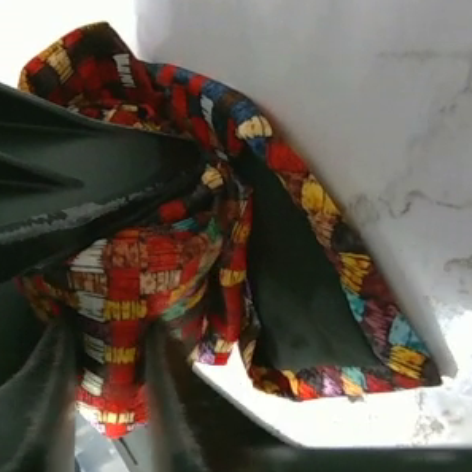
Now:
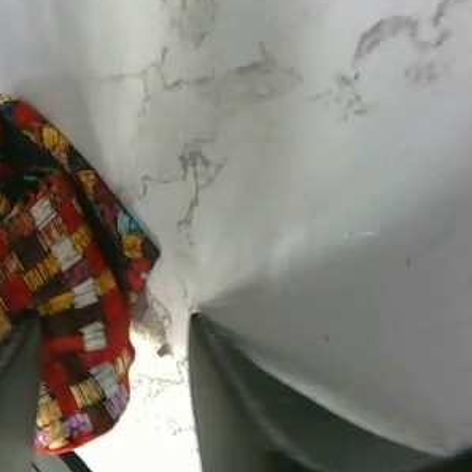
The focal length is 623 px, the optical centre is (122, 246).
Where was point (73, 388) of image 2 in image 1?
hidden
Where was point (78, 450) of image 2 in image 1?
hidden
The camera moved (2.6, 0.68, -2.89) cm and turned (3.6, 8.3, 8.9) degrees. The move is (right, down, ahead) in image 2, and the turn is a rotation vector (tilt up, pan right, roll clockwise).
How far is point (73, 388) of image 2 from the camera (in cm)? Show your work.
Same point in image 1: hidden, so can't triangulate
Depth by eye ≈ 15.9 cm
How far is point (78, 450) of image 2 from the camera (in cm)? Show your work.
Same point in image 1: hidden, so can't triangulate
Depth by eye ≈ 33.5 cm
